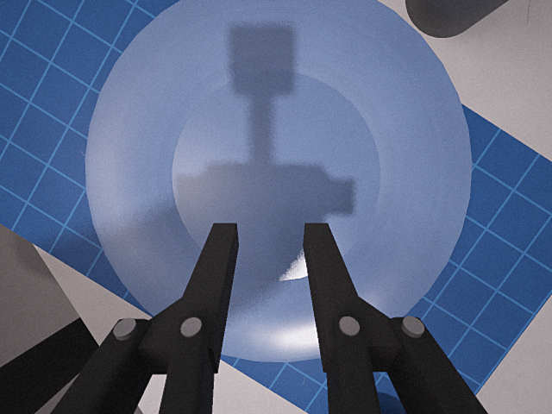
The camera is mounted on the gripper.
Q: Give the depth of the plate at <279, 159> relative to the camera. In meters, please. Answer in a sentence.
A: Measured from the camera, the plate at <279, 159> is 0.176 meters away.
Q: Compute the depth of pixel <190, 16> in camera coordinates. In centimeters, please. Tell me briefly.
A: In camera coordinates, pixel <190, 16> has a depth of 16.1 centimeters.
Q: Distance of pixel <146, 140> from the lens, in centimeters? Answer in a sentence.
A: Relative to the camera, pixel <146, 140> sits at a depth of 17.1 centimeters.
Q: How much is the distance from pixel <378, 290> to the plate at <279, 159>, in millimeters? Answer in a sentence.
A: The plate at <279, 159> lies at a distance from pixel <378, 290> of about 114 millimeters.
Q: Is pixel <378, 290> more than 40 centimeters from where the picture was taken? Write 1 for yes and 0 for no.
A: 0
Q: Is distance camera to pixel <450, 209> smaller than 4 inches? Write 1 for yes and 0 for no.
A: 0
